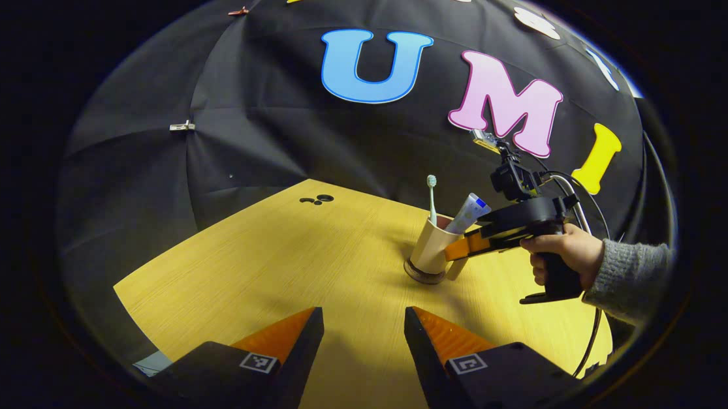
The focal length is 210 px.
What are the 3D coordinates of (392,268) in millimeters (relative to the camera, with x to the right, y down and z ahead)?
(52, 135, 369)

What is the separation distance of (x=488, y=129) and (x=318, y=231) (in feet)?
1.859

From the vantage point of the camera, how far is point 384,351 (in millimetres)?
193

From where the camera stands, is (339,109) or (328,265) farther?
(339,109)

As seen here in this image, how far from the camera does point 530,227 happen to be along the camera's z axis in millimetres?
183

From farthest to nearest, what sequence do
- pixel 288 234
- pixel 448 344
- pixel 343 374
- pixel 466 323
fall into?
pixel 288 234, pixel 466 323, pixel 343 374, pixel 448 344

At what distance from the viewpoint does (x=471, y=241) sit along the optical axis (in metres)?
0.273

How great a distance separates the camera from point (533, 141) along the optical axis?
1.504 feet

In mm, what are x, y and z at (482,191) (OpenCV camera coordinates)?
(387, -55, 605)

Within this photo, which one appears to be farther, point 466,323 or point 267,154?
point 267,154

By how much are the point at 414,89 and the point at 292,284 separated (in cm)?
60.7

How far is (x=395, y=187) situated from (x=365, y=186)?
106mm

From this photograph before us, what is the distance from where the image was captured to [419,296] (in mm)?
303

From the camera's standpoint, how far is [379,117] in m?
0.575

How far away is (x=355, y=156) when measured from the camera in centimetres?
67.4

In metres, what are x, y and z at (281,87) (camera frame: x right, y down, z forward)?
(-0.278, -0.458, 0.565)

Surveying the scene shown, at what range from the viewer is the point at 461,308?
281mm

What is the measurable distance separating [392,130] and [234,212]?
2.092ft

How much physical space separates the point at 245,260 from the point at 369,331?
0.241 m

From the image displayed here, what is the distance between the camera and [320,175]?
2.420 ft

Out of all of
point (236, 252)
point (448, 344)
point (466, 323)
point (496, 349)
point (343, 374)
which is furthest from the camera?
point (236, 252)

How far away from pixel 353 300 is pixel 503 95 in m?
0.688

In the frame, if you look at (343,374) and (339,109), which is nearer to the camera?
(343,374)
